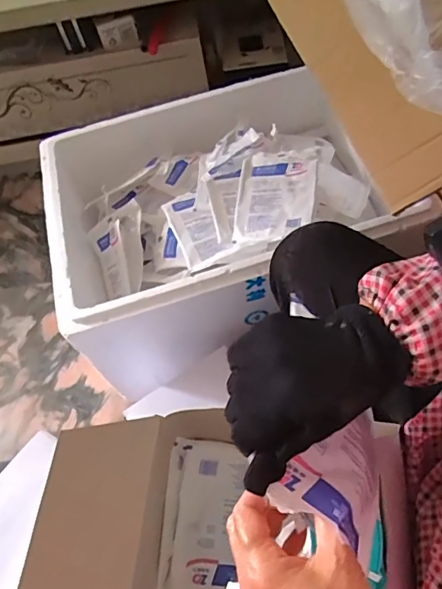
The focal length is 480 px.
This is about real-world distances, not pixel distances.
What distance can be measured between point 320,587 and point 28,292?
944mm

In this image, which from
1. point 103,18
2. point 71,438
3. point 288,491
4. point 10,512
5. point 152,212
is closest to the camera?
point 288,491

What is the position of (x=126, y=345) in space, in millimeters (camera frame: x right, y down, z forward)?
(-138, 77, 730)

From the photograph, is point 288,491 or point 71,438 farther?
point 71,438

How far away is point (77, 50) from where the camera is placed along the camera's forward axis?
104.4 centimetres

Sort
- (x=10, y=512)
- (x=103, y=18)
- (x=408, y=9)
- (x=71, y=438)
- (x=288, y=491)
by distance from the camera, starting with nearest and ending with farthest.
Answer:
(x=288, y=491) → (x=71, y=438) → (x=408, y=9) → (x=10, y=512) → (x=103, y=18)

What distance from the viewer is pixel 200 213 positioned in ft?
2.616

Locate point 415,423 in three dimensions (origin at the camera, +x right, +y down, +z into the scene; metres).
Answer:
(0.187, 0.124, 0.445)

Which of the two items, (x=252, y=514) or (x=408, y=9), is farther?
(x=408, y=9)

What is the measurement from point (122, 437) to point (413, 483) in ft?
0.962

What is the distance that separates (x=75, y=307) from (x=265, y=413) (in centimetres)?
45.5

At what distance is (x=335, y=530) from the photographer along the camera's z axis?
11.95 inches

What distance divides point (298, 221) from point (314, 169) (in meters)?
0.102

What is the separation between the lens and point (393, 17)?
54.5cm

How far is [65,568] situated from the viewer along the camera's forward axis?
0.430 m

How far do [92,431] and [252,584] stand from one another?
25.4 centimetres

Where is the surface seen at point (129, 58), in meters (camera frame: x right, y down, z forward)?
(-0.193, -0.507, 1.053)

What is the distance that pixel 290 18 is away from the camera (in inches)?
26.40

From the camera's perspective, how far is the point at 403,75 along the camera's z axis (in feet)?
1.690

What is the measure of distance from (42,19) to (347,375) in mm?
1027

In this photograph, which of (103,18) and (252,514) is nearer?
(252,514)

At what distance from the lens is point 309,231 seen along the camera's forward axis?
0.524 m

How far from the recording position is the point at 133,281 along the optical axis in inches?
31.97
